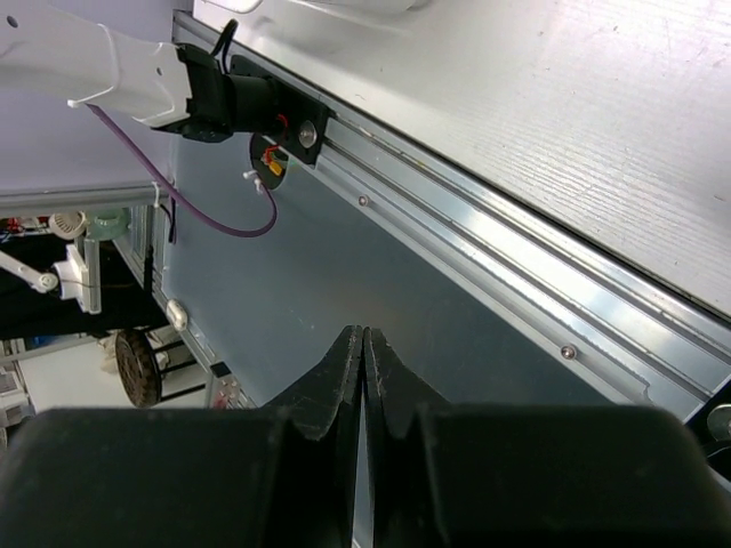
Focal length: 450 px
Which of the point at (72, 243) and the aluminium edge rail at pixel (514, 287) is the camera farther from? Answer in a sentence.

In terms of distance to the camera, between the point at (72, 243) and the aluminium edge rail at pixel (514, 287) the larger belongs to the point at (72, 243).

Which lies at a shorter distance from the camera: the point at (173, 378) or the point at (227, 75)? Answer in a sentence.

Of the point at (173, 378) and the point at (227, 75), the one in front from the camera's view is the point at (227, 75).

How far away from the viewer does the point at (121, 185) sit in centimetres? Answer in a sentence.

The distance from the camera to the point at (121, 185) is 76.4 centimetres.

